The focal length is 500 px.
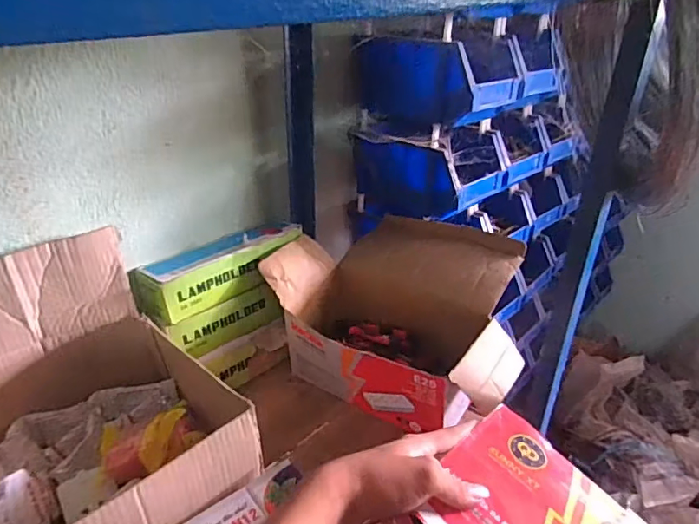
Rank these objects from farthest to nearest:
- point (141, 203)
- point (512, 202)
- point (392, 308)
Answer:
point (512, 202), point (392, 308), point (141, 203)

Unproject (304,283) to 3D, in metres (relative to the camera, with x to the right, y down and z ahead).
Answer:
(-0.067, 0.032, 0.754)

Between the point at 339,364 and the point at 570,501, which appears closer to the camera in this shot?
the point at 570,501

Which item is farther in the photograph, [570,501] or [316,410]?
[316,410]

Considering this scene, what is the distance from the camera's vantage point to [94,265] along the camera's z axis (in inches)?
24.44

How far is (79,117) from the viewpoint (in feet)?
1.933

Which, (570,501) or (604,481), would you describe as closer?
(570,501)

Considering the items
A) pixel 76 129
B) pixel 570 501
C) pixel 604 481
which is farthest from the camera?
pixel 604 481

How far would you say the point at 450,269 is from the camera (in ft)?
2.432

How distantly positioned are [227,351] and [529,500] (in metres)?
0.460

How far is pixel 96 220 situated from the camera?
0.644 metres

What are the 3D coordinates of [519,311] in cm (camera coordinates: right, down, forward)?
(37.7, 11.1, 110.9)

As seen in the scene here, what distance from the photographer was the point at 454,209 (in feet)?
2.588

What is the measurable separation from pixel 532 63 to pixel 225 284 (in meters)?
0.589

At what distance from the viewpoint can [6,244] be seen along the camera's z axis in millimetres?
580

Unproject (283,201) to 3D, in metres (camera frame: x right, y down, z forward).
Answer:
(-0.112, -0.102, 0.845)

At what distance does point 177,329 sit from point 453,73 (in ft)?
1.725

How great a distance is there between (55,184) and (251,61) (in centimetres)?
31.4

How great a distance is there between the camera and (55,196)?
603mm

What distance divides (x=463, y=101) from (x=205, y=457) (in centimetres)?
56.9

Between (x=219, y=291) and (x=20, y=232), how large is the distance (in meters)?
0.251

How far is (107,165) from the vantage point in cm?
63.0

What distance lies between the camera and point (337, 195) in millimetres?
993
